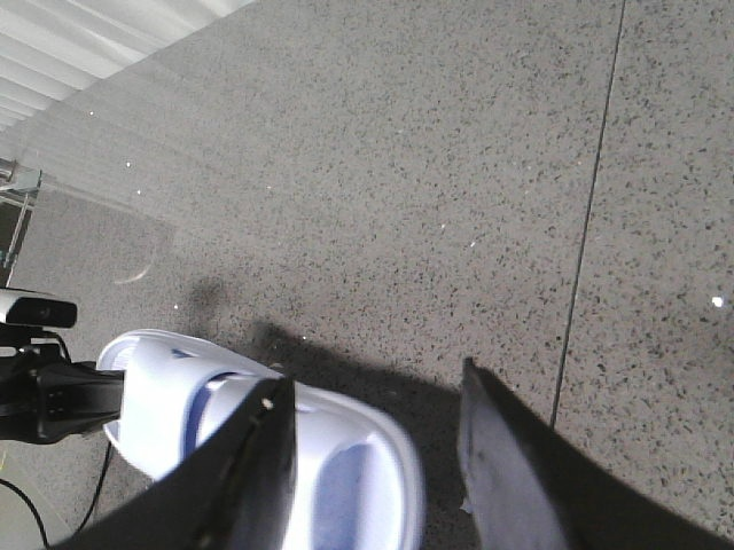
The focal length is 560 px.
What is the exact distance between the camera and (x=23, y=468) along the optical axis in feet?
2.564

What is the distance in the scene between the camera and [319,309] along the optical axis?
434 mm

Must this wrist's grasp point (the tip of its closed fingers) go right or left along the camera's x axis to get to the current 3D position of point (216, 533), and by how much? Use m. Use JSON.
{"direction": "left", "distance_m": 0.020}

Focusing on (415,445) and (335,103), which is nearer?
(415,445)

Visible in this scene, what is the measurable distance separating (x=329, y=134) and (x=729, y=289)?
1.080ft

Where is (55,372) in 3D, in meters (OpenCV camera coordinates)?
(-0.221, 0.080, 0.410)

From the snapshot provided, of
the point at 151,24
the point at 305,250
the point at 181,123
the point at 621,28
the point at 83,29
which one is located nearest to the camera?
the point at 621,28

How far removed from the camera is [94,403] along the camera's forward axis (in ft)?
1.363

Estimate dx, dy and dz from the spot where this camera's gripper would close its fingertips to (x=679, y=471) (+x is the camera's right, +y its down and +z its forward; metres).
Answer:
(0.131, 0.057, 0.124)

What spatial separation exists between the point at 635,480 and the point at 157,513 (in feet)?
0.795

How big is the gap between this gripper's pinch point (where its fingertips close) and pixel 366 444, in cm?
17.2

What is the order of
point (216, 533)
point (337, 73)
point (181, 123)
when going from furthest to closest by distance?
point (181, 123)
point (337, 73)
point (216, 533)

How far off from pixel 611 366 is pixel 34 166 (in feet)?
4.156

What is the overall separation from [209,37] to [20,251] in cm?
65.7

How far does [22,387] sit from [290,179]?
0.866ft

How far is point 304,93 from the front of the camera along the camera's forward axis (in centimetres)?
53.4

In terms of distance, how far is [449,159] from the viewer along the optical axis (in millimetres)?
382

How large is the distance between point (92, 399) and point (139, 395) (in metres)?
0.061

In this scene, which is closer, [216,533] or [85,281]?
[216,533]

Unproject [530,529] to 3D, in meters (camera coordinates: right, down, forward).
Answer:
(0.021, 0.034, 0.072)

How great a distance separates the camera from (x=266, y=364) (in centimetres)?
46.1

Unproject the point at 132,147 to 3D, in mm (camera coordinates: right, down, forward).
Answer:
(-334, -166, 823)

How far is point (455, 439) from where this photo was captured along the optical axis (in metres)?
0.320

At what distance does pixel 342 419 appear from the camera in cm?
28.4

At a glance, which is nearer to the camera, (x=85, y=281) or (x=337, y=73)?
(x=337, y=73)

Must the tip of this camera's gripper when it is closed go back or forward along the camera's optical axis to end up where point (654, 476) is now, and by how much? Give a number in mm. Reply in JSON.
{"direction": "forward", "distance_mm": 130}

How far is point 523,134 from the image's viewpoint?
0.345m
